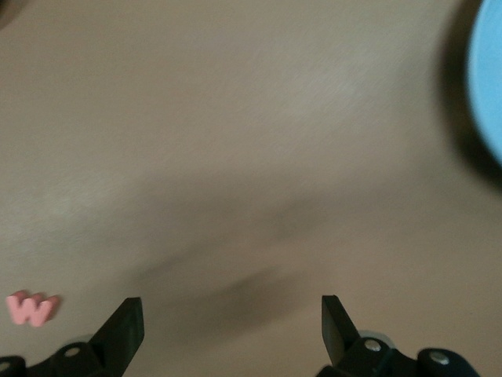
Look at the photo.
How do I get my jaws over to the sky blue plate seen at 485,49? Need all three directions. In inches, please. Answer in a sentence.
To bring the fingertips to the sky blue plate seen at 485,49, the gripper must move 6.6 in right, 5.9 in up and 2.2 in forward.
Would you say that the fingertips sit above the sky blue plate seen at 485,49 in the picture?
No.
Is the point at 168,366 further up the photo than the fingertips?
No.
